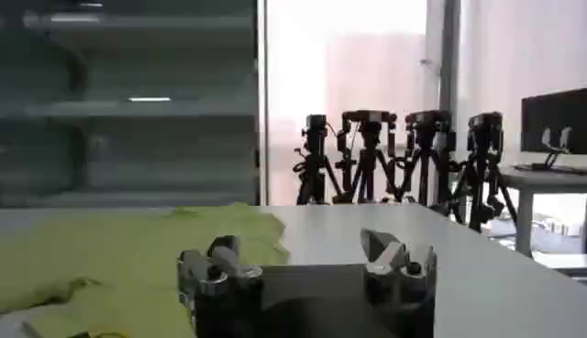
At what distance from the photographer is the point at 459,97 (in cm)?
180.3

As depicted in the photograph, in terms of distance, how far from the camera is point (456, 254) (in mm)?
455

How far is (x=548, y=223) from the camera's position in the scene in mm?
2037

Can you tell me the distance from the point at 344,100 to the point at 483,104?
33.78 inches

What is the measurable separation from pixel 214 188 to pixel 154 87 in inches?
25.05

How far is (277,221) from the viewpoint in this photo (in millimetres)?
612

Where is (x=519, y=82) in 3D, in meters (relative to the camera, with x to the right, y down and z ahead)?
(1.348, -0.561, 1.822)

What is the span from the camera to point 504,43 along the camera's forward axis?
1.794 metres

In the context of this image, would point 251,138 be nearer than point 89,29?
No

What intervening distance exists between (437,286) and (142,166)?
1.546m

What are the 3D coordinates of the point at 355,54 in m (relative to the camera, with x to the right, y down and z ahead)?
(0.341, -0.702, 1.773)

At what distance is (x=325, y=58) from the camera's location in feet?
5.781

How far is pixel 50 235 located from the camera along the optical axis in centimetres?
55.0

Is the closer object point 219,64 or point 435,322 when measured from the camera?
point 435,322

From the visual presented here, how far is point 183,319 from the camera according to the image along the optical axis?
290 mm

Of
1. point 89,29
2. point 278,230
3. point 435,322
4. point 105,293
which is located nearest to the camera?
point 435,322

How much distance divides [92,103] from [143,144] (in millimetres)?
401
